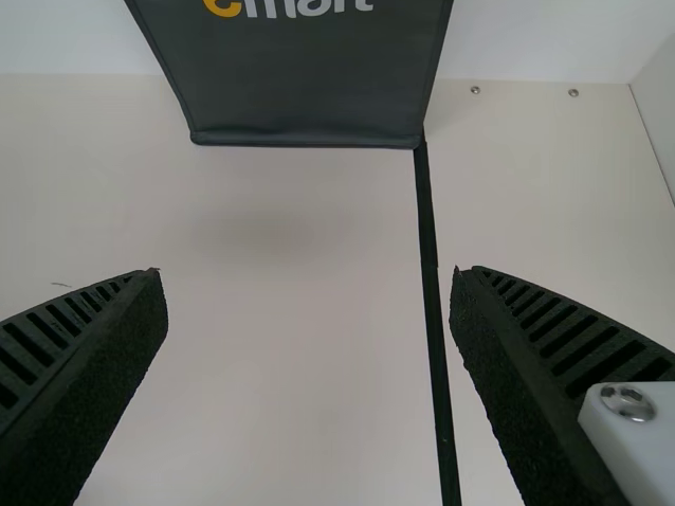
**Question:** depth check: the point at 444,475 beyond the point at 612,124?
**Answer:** No

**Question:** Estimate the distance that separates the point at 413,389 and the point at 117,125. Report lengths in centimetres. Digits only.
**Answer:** 49.6

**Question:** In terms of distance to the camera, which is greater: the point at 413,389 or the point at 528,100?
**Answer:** point at 528,100

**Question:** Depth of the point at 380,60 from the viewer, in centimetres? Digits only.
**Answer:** 42.4

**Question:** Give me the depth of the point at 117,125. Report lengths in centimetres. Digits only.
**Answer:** 54.8

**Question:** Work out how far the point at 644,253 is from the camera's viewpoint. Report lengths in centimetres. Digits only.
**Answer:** 47.6

